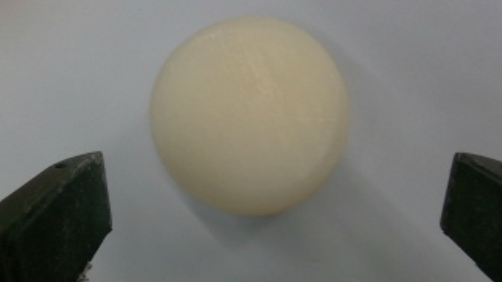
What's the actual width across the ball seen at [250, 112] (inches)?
2.4 in

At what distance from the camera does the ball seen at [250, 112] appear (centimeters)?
9.9 cm

